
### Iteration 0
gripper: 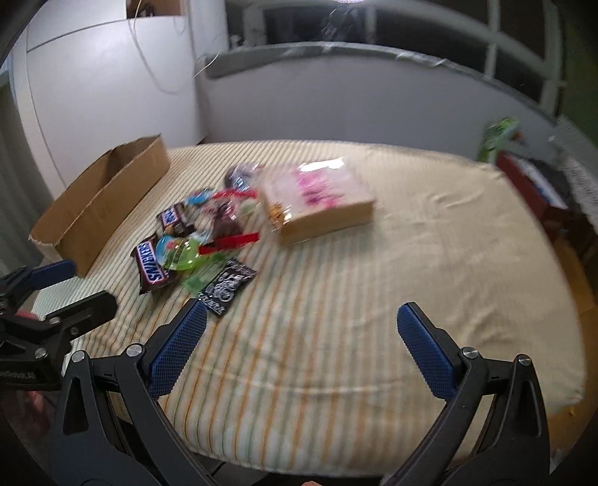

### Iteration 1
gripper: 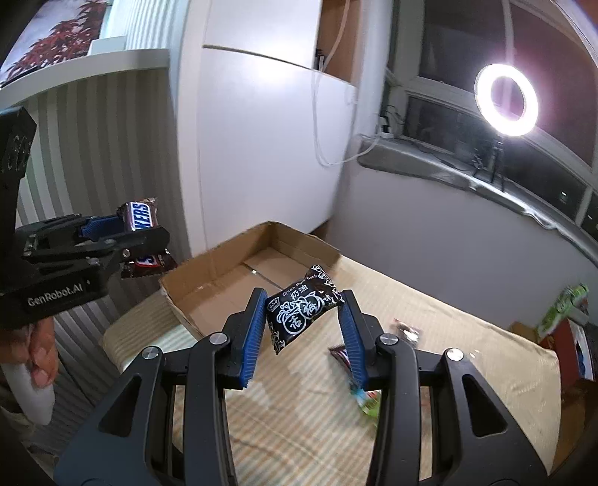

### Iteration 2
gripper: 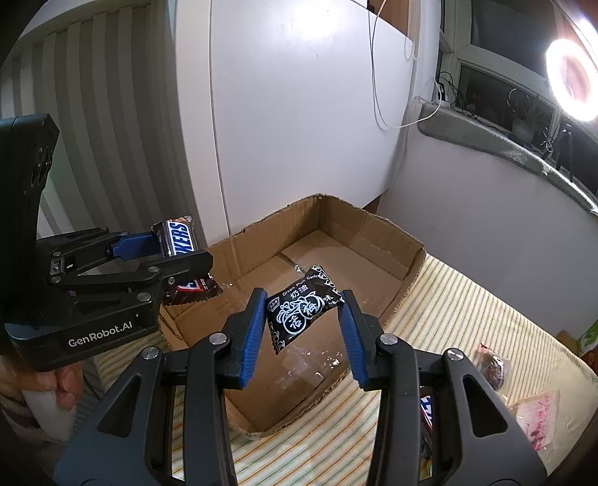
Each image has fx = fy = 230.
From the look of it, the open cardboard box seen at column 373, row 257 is 11.2 in from the camera.
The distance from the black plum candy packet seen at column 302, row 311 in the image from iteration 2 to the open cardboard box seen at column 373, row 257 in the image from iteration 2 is 8.1 in.
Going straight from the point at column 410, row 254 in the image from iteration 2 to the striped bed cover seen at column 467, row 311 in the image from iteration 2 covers 4.7 in.
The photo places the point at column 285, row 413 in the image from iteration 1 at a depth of 8.0 in.
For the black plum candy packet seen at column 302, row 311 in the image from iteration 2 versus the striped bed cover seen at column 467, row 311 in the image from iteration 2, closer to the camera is the black plum candy packet.
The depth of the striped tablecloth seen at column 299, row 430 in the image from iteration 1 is 7.4 in.
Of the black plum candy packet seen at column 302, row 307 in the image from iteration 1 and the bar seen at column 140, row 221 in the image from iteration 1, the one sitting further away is the bar.
